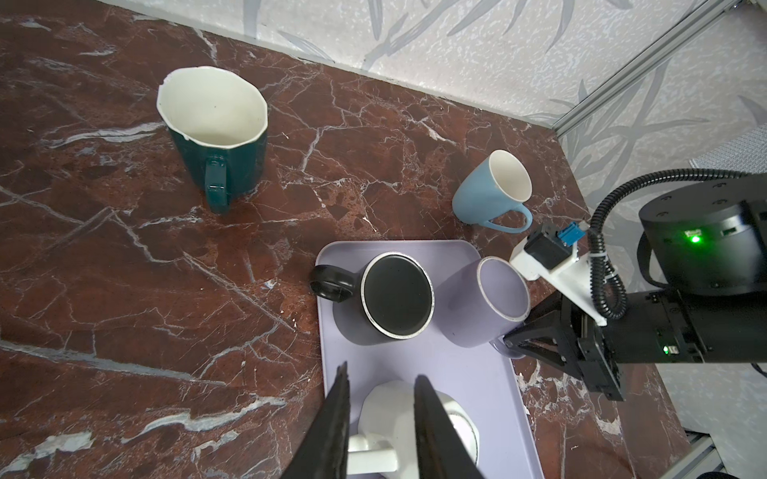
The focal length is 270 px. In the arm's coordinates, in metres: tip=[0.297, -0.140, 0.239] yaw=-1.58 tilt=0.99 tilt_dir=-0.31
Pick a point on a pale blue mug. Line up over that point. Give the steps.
Pale blue mug: pixel (489, 187)
Where the gripper would land: (290, 383)
Gap right in the image ≈ 0.228 m
Gap up in the image ≈ 0.236 m
Image right, in the arm's axes = (cos(yaw), sin(yaw)) = (cos(-1.58), sin(-1.58)) = (-0.009, -1.000)
Image up, in the arm's axes = (-sin(yaw), cos(yaw)) = (1.000, -0.009)
Move = gap right · image right + gap up · image up = 0.228 · (-0.009, -1.000) + 0.236 · (1.000, -0.009) = (0.234, -0.230) m
New position = tip + move = (0.297, -0.140) + (0.234, -0.230) = (0.531, -0.370) m
Length of the move = √(0.234² + (-0.230)²) = 0.328 m
Lined up already (within 0.02 m)? 0.328 ≥ 0.02, so no
